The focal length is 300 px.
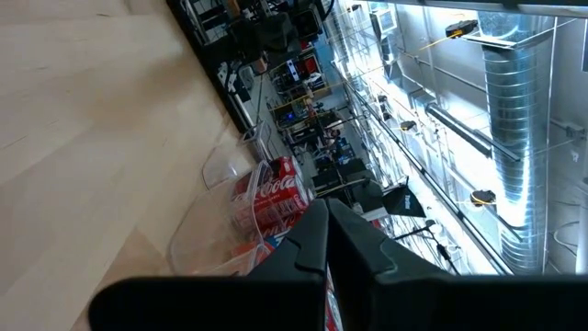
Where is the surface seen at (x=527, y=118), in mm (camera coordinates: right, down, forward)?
(2108, -416, 2601)

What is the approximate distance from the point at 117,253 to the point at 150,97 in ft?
0.727

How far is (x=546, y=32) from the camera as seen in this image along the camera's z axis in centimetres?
226.8

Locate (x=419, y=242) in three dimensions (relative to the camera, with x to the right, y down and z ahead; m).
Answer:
(1.821, 1.073, 4.140)

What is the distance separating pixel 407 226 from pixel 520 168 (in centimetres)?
165.0

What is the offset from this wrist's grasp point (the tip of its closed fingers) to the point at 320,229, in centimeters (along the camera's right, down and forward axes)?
(-0.2, -0.1, -2.8)

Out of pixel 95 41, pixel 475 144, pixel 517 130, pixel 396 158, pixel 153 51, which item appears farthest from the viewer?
pixel 396 158

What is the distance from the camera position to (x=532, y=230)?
305.4 cm

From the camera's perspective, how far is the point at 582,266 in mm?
2696

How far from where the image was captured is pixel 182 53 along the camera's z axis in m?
0.565

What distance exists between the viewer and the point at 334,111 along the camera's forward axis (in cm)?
455.0

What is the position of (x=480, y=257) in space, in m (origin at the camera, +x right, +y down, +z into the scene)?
(2.559, 1.232, 3.933)

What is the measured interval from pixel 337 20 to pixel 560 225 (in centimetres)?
360.2

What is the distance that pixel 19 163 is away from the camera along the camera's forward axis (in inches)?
7.92

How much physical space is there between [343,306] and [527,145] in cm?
339.7

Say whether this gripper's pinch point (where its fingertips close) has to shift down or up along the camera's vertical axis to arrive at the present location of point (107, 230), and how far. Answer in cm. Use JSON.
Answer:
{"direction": "down", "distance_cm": 3.6}

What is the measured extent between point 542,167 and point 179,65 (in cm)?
344.5

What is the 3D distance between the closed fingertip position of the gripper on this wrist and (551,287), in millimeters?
77

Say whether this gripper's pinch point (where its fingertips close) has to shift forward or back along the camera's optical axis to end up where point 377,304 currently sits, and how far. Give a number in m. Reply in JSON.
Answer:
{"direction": "back", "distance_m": 0.048}

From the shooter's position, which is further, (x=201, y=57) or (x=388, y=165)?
(x=388, y=165)

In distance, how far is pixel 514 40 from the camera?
2382mm

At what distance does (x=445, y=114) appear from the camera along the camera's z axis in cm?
389.5

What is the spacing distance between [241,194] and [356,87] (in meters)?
4.420

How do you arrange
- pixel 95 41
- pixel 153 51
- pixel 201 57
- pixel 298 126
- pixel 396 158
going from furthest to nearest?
1. pixel 396 158
2. pixel 298 126
3. pixel 201 57
4. pixel 153 51
5. pixel 95 41

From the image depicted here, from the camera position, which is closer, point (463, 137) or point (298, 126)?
point (463, 137)

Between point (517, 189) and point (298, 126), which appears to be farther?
point (298, 126)

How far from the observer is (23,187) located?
0.198 meters
